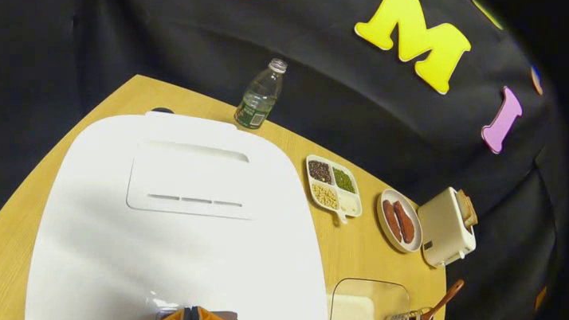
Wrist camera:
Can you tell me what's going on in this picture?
A wooden table in front of a dark fabric backdrop holds a large white appliance-like object, a bottle, a divided dish of beans or grains, a plate of reddish-brown food and a white toaster.

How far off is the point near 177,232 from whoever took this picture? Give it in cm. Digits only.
15.7

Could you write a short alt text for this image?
Wrist-camera view of a wooden table with a white appliance, a bottle, dishes of food and a toaster against a dark backdrop.

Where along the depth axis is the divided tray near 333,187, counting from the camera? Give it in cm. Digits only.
55.2

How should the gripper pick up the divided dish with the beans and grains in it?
Hold it by its edge or handle and keep it level so the contents don't spill.

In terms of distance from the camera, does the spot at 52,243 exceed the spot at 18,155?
no

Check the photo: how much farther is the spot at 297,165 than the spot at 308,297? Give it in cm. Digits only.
39.1

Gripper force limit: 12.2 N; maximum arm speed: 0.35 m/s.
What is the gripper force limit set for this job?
The gripper force limit is 12.2 N.

